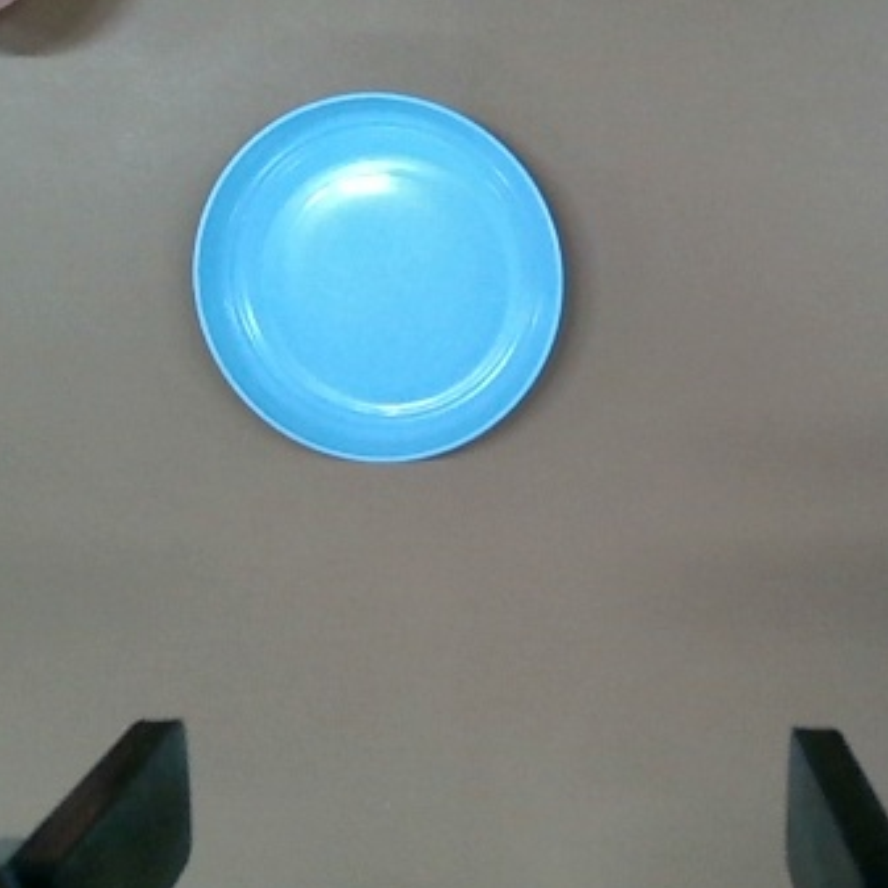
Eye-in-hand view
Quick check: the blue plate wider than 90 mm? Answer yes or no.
Yes
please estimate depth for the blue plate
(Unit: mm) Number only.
566
